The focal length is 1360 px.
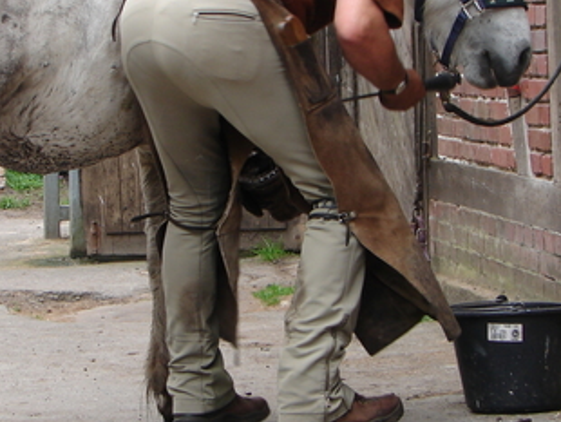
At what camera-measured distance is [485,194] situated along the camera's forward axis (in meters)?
5.98

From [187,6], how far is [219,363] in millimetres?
1151

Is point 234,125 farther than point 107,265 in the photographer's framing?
No

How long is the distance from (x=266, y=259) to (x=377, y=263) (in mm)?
4163

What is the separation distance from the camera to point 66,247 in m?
9.29

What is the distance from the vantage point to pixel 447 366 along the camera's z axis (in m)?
5.09

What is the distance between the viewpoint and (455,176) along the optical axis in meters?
6.30

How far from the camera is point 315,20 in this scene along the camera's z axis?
12.8 feet

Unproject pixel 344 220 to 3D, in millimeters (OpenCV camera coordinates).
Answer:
(176, 24, 3794)

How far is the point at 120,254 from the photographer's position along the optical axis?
27.5 feet

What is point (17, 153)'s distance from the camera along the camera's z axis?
390cm

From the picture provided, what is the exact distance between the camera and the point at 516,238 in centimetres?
567

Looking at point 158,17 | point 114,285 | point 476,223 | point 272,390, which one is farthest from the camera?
point 114,285

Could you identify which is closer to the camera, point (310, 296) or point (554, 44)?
point (310, 296)

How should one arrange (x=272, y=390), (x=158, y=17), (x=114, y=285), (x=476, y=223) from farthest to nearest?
(x=114, y=285) > (x=476, y=223) > (x=272, y=390) > (x=158, y=17)

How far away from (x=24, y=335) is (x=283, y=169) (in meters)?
2.68

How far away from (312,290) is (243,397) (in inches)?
25.2

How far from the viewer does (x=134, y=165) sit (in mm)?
8184

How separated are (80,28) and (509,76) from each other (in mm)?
1325

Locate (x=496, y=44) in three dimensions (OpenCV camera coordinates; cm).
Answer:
(65, -51, 417)

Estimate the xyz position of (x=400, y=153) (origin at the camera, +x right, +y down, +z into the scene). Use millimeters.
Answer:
(575, -279, 6585)

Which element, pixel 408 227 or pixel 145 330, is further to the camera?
pixel 145 330

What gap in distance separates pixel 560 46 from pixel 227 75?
2003 millimetres
